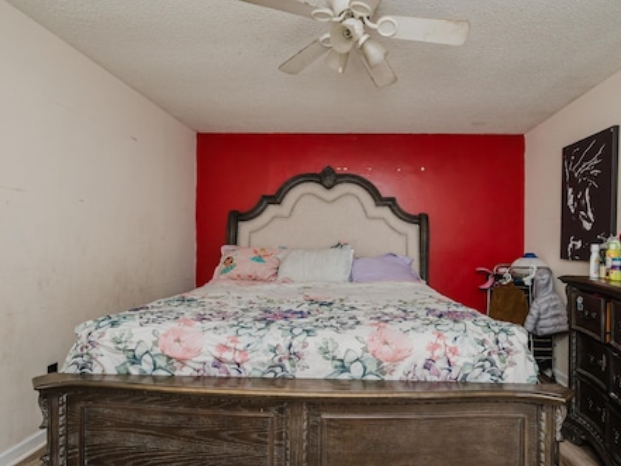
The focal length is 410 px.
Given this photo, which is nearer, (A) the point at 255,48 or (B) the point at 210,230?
(A) the point at 255,48

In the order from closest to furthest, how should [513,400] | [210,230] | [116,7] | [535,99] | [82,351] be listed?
1. [513,400]
2. [82,351]
3. [116,7]
4. [535,99]
5. [210,230]

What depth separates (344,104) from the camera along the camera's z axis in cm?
343

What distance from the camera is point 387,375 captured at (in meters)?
1.62

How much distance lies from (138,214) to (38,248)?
1037mm

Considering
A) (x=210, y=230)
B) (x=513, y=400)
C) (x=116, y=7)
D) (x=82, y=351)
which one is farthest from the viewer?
(x=210, y=230)

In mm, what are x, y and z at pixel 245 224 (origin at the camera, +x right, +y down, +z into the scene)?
(-662, -76, 4300)

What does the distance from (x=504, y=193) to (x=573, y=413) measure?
8.01ft

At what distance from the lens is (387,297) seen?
259cm

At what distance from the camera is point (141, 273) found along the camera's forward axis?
11.1 ft

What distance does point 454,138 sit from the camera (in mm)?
4177

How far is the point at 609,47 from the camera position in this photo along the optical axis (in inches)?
91.6

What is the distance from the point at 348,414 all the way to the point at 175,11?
2101 mm

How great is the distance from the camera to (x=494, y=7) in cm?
200

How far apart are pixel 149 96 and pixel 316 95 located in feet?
4.46

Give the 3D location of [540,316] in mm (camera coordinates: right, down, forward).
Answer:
(1899, 689, 3182)

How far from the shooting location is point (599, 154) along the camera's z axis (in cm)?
277

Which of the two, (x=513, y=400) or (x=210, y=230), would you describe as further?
(x=210, y=230)

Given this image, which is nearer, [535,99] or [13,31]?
[13,31]

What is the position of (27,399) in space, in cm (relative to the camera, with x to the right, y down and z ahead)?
(-155, 92, 229)

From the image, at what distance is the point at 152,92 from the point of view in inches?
132

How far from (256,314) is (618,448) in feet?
6.05

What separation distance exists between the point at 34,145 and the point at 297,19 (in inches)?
63.0
